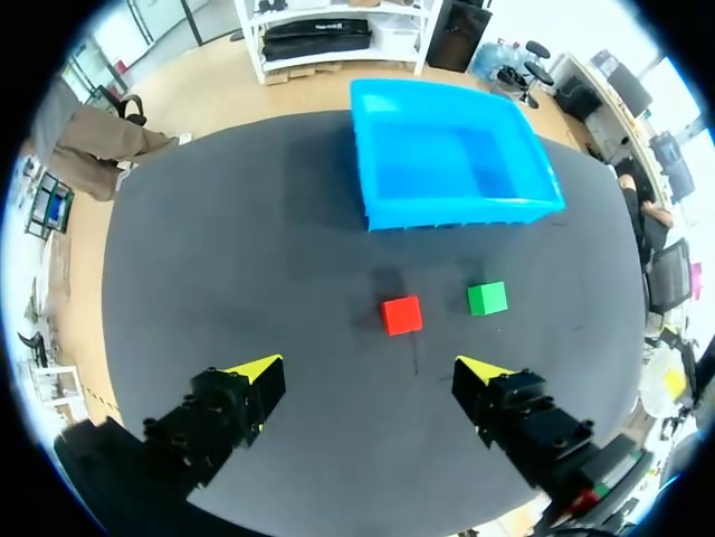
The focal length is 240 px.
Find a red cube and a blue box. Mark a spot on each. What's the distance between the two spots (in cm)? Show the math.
Red cube: at (401, 313), depth ≈ 20.0 cm
Blue box: at (380, 210), depth ≈ 17.5 cm
Difference across the image ≈ 8.5 cm
Depth difference = 20.0 − 17.5 = 2.5 cm
Total distance = √(difference across the image² + depth difference²) = √(8.5² + 2.5²) = 8.9 cm
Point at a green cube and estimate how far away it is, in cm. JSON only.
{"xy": [487, 297], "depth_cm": 20.7}
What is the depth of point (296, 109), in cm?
109.0
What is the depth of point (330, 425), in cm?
20.0
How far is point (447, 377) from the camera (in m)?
0.218
